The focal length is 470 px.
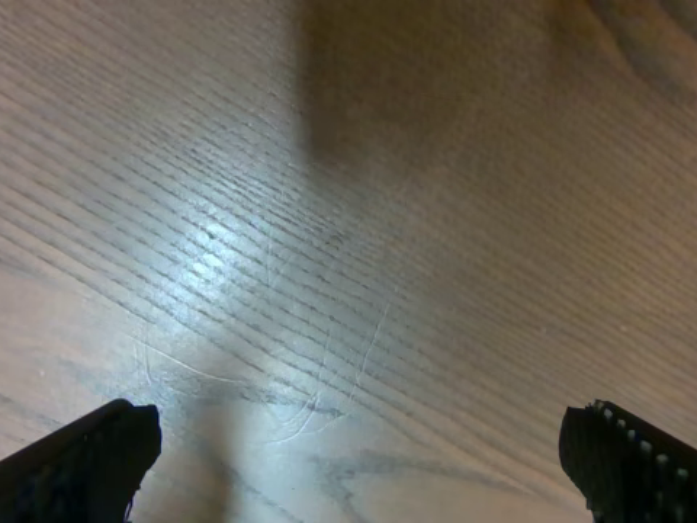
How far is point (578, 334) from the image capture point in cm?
20.5

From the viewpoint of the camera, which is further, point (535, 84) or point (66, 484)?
point (535, 84)

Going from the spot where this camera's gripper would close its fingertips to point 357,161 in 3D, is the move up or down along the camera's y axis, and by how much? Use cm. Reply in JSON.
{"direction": "up", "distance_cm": 7.1}

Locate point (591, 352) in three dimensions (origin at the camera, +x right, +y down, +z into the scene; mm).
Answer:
(110, 41, 208)

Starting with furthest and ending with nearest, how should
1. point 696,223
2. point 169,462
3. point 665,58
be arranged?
1. point 169,462
2. point 696,223
3. point 665,58

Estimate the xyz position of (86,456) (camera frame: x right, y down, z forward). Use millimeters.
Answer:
(-45, 33, 82)

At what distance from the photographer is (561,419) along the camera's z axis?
22.1cm

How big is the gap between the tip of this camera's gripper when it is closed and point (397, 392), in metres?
0.124

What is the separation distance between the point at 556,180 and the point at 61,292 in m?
0.204

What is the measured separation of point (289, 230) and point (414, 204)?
0.163 ft

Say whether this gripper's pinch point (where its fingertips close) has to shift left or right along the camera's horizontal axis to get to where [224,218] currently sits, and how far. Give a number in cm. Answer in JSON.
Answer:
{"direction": "left", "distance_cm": 5.0}

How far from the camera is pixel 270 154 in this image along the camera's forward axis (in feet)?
0.577

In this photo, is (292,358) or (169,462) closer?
(292,358)

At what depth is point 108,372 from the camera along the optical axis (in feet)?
0.687

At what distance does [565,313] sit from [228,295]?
0.144 metres

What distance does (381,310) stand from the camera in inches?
7.86

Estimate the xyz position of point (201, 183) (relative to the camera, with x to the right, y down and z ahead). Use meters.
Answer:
(-0.055, -0.029, 0.179)

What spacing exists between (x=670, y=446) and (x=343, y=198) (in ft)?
0.436

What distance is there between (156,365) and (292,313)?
0.066 m

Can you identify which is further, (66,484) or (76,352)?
(76,352)

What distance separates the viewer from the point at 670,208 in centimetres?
18.4

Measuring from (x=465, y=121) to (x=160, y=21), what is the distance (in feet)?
0.363

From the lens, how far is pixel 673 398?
218 millimetres

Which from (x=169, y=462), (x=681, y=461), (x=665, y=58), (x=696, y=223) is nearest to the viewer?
(x=681, y=461)

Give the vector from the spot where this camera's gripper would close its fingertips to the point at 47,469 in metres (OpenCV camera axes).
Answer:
(-0.048, -0.002, -0.023)

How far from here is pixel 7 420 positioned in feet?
0.718

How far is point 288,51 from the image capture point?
0.163 meters
